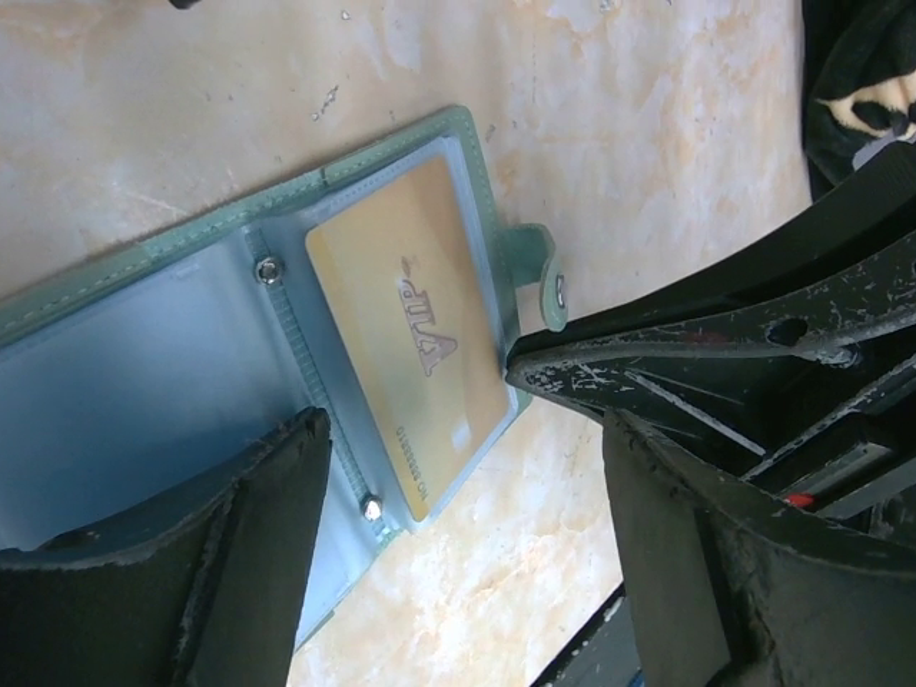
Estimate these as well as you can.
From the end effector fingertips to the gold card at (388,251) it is 1.9 in.
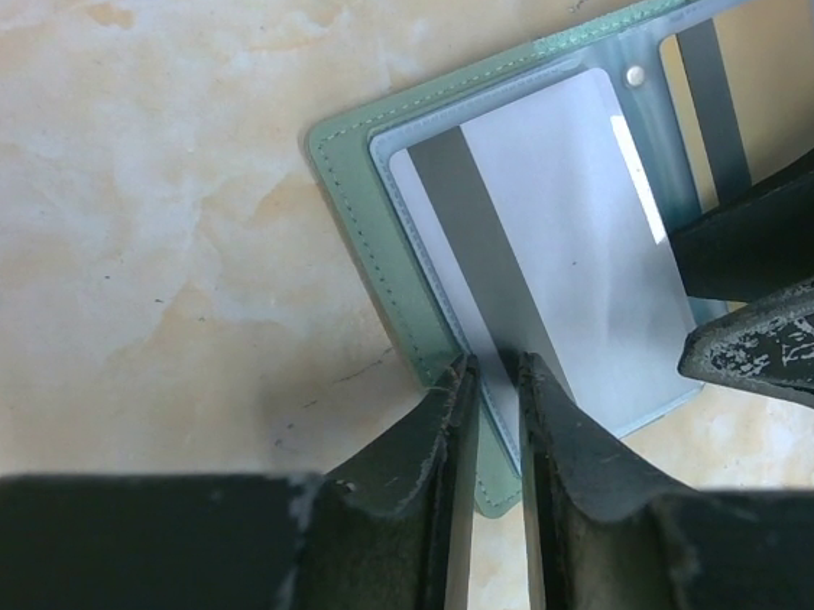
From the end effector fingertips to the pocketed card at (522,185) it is 1.7 in.
